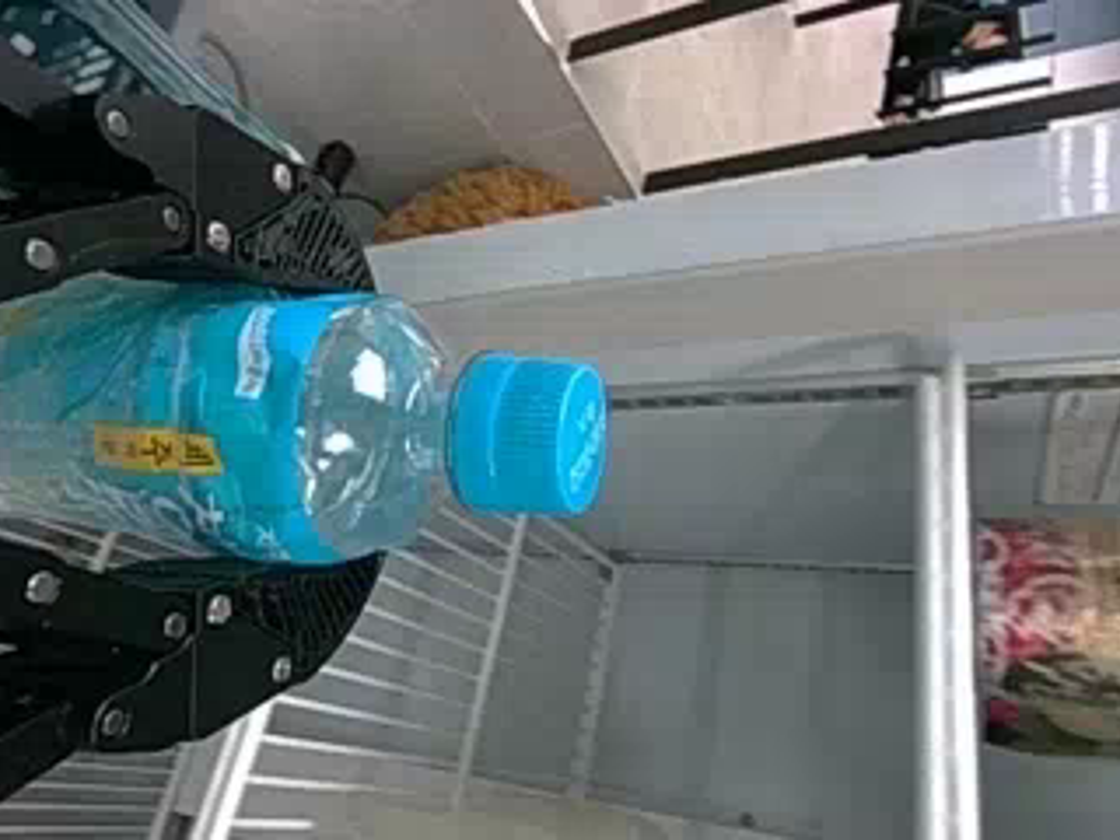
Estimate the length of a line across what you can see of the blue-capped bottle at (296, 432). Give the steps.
Physical size ≈ 4.9 cm
Edge pixels: (288, 557), (305, 299)
Size in the image = sqrt((305 - 288)^2 + (557 - 299)^2) = 259 px
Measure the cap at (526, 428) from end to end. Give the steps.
Physical size ≈ 3.1 cm
Edge pixels: (526, 358), (526, 512)
Size in the image = 512 - 358 = 154 px
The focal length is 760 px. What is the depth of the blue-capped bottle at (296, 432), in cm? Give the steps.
Depth = focal length * physical size / size in the image = 760 * 4.9 / 259 = 14.4 cm
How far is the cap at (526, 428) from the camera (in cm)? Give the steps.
Depth = focal length * physical size / size in the image = 760 * 3.1 / 154 = 15.3 cm
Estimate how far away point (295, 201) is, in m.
0.150
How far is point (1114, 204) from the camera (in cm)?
22.0
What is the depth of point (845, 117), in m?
3.349
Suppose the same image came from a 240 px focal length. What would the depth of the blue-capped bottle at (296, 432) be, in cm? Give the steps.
Depth = focal length * physical size / size in the image = 240 * 4.9 / 259 = 4.5 cm
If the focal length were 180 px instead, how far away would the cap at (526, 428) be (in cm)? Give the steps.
Depth = focal length * physical size / size in the image = 180 * 3.1 / 154 = 3.6 cm
